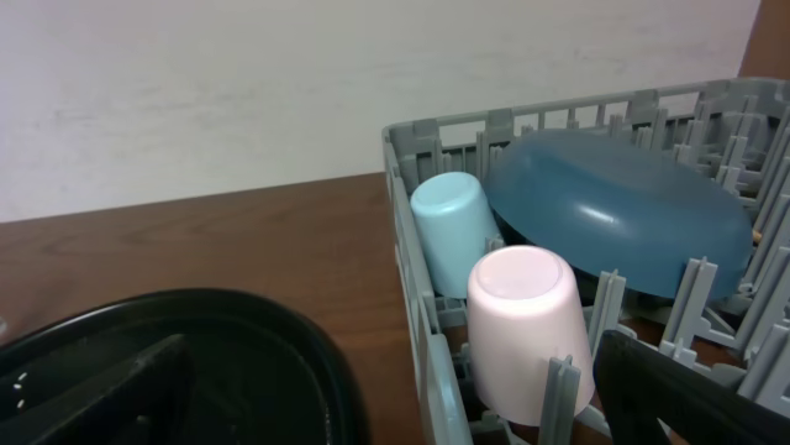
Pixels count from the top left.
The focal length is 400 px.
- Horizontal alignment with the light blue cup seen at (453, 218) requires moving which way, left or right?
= right
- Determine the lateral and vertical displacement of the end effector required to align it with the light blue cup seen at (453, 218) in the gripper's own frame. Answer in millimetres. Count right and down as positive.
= (+45, +50)
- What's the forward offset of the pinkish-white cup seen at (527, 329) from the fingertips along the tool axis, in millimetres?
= 87
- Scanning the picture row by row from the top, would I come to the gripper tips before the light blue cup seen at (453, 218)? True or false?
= false
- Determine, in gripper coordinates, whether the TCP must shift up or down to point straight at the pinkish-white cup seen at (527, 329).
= down
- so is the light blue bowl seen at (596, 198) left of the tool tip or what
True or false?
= false
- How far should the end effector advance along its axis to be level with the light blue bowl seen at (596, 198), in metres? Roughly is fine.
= 0.17
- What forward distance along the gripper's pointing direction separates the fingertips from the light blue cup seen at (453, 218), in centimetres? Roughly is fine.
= 20
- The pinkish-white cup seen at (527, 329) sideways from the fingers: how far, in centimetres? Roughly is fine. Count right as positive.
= +7
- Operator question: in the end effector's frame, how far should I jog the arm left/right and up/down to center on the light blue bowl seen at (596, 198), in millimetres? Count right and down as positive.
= (+134, +24)
